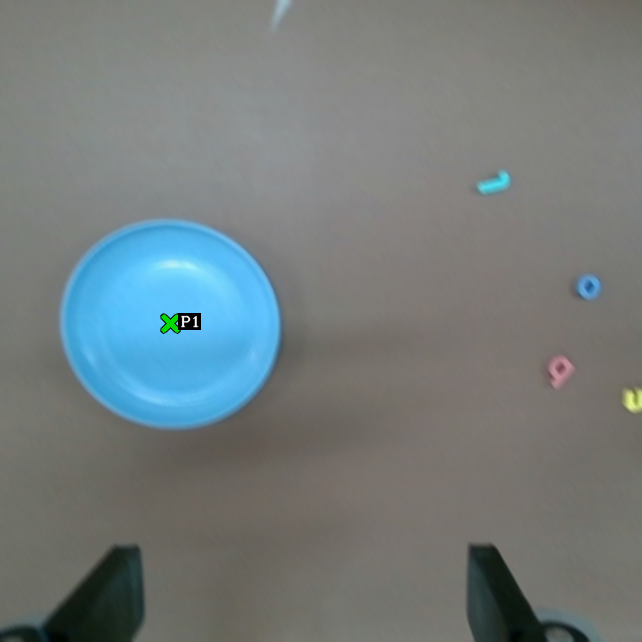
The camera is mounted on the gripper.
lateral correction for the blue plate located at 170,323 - left
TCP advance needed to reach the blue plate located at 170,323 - 0.37 metres
